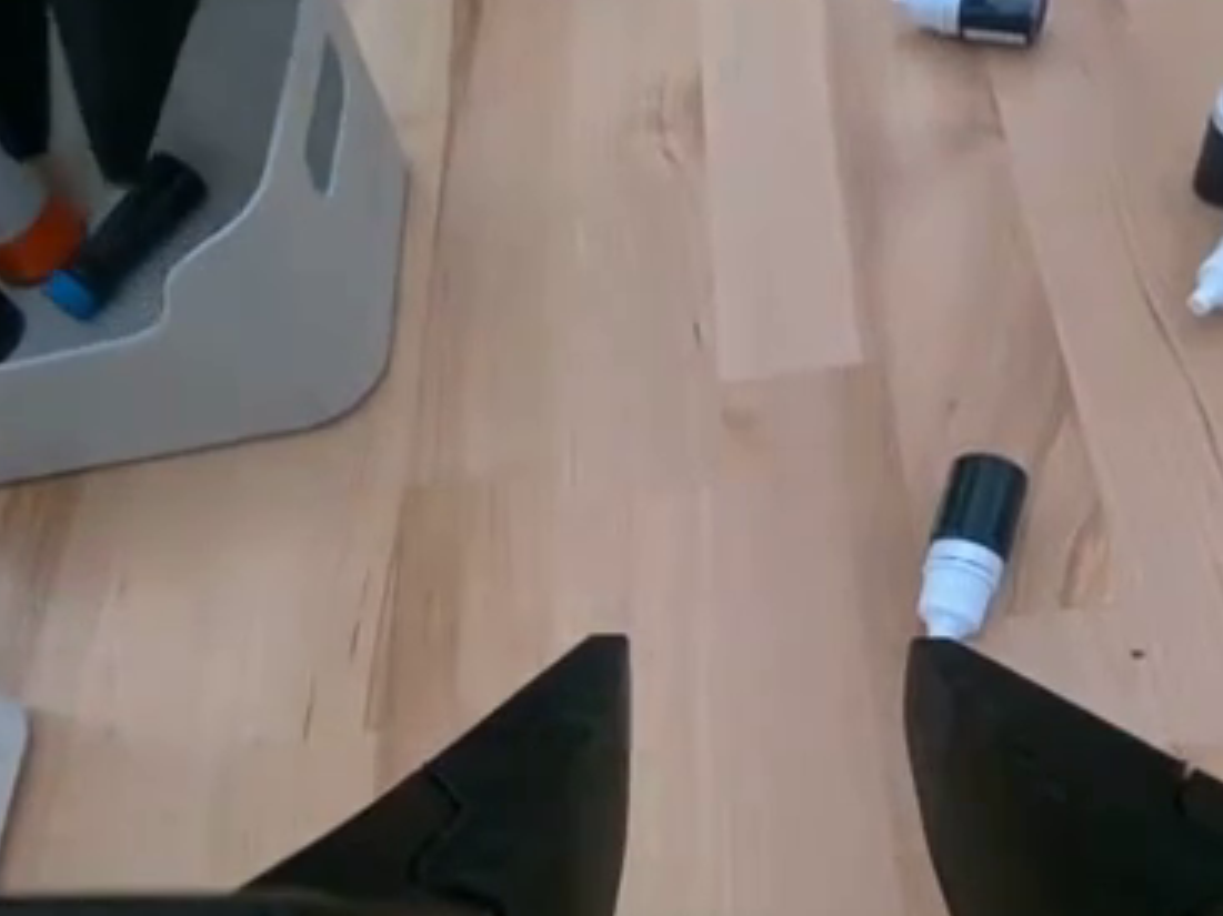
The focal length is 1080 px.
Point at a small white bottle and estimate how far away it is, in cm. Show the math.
Position in the image: (988, 484)
Edges: (931, 536), (1007, 559)
Apparent span = √((1007 - 931)² + (559 - 536)²) = 79 px
Real span ≈ 1.8 cm
Depth = focal length × real span / apparent span = 1080 × 1.8 / 79 = 24.6 cm
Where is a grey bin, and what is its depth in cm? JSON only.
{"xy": [234, 351], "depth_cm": 28.8}
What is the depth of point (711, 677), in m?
0.263
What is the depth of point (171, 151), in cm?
38.3
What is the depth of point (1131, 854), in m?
0.064
